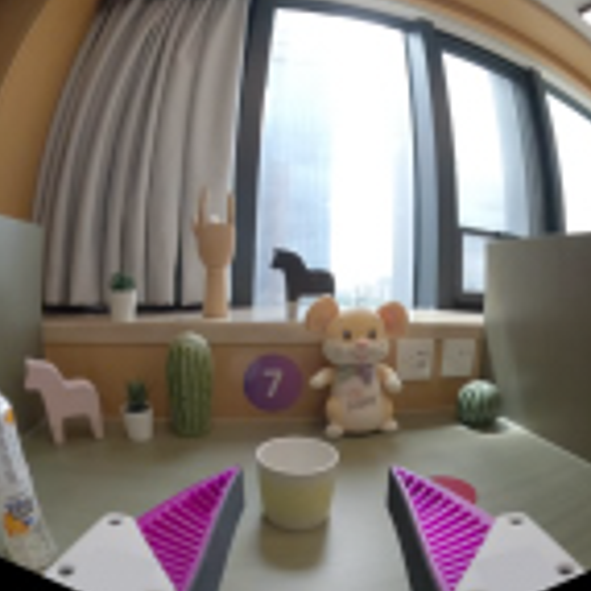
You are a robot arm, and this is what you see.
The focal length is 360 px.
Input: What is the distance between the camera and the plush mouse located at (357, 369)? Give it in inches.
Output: 25.1
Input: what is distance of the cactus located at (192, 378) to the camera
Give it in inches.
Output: 23.3
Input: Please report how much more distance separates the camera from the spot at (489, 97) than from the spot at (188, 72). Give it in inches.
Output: 19.1
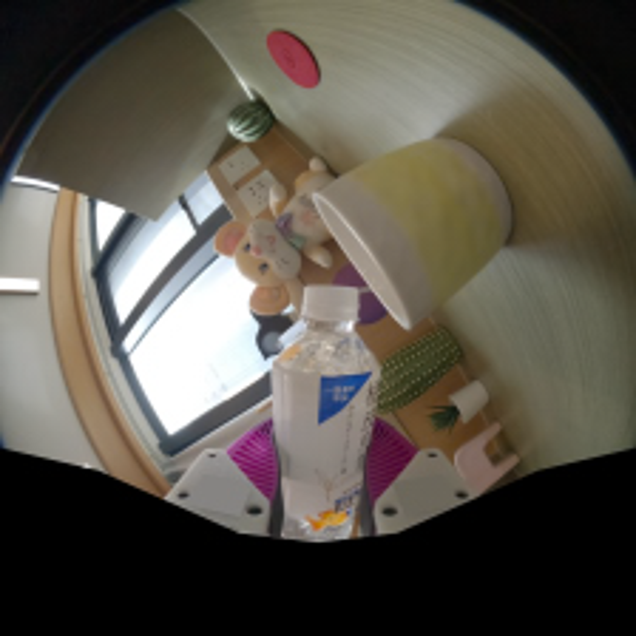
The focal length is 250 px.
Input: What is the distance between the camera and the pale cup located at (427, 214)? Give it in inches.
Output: 3.5
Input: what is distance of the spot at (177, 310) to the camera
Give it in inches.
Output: 50.9
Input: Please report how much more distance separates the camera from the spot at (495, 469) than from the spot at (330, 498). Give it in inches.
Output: 7.0
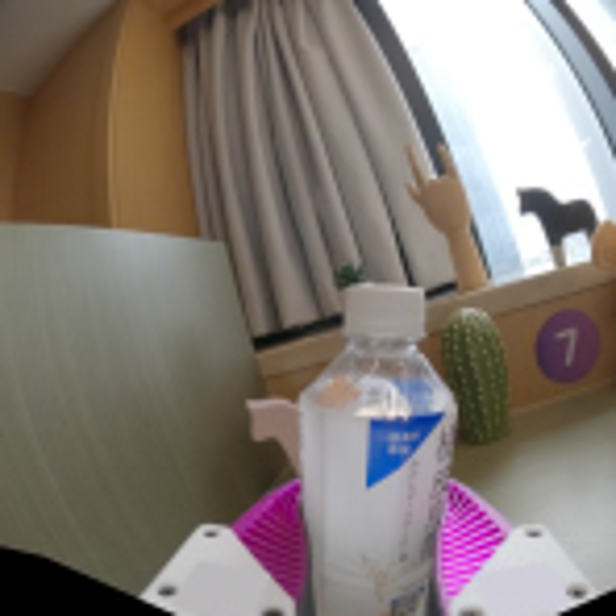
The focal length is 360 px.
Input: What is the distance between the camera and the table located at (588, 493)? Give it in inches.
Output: 9.1
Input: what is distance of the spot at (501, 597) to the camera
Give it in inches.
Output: 2.2
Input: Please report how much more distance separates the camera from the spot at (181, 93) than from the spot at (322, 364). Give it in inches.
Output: 19.0
